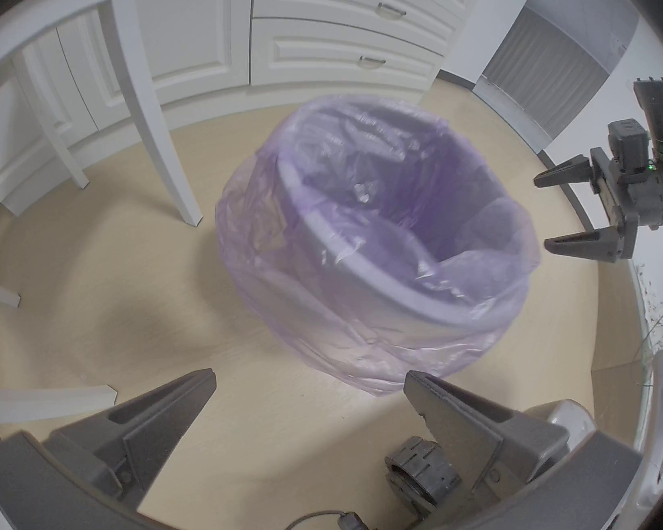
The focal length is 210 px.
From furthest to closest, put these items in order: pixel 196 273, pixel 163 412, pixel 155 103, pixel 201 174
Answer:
pixel 201 174 → pixel 196 273 → pixel 155 103 → pixel 163 412

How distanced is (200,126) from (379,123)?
1.689 ft

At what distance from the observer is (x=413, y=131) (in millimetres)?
219

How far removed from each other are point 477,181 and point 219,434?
455 millimetres

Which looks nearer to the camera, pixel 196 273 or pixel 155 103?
pixel 155 103

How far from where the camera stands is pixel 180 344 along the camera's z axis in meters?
0.249

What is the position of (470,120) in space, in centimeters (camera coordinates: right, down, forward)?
(86.5, -87.5, 100.9)

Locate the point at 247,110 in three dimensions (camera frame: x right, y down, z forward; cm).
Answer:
(-23.6, -46.0, 50.6)

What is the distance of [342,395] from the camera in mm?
285

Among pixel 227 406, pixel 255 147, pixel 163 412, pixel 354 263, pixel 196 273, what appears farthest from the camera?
pixel 255 147

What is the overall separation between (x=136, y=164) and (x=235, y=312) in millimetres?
451

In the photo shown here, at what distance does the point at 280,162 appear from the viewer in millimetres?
110

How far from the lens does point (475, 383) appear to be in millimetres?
347

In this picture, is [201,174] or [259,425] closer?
[259,425]

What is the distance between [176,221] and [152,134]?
196 mm

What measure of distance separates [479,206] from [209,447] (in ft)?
1.499

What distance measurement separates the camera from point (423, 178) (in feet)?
0.788

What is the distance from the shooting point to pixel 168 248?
0.298m

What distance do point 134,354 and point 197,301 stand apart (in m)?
0.135

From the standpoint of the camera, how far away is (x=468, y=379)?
1.137ft

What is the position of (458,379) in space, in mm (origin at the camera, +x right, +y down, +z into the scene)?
(250, 217, 344)

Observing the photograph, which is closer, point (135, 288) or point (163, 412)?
point (163, 412)

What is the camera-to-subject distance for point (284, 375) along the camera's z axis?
0.276 metres
